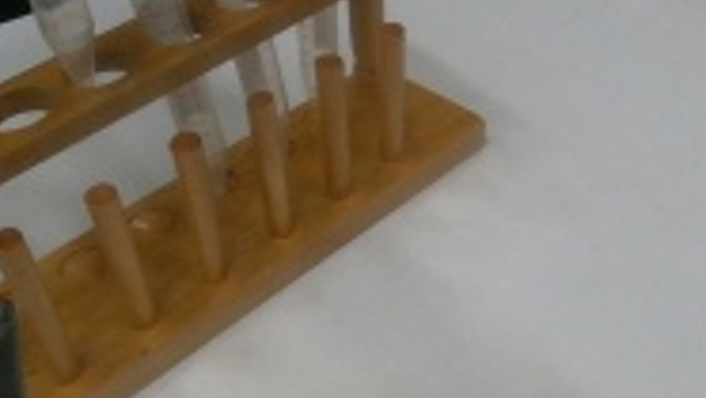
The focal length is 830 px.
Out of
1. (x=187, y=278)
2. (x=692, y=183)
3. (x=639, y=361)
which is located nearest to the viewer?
(x=639, y=361)

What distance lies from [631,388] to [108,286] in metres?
0.18

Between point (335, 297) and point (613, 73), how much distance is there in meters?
0.19

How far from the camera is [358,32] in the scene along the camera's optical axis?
344 mm

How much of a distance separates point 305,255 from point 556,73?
16.8 cm

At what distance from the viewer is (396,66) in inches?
12.03

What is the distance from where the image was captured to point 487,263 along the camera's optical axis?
12.08 inches

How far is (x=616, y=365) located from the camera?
10.50 inches

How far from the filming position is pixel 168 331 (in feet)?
0.89

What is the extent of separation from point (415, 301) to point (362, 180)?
5.6 cm

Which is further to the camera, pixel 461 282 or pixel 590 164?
pixel 590 164

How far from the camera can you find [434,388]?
26.4 centimetres

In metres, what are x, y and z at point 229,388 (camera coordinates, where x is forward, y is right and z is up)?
(0.269, -0.041, -0.063)

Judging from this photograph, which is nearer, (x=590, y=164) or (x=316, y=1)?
(x=316, y=1)

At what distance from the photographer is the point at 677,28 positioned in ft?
1.39

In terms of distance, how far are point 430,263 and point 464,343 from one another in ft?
0.13

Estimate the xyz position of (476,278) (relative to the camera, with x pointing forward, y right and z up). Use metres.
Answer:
(0.301, 0.045, -0.029)

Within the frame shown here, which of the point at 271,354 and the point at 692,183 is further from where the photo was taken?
the point at 692,183

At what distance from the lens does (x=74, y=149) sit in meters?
0.37

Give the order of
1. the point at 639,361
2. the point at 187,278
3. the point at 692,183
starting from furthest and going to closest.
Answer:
the point at 692,183 → the point at 187,278 → the point at 639,361

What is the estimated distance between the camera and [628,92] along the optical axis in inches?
15.11

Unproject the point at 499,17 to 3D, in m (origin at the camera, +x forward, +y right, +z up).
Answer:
(0.443, 0.076, 0.093)

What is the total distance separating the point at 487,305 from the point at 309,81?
11.8 cm
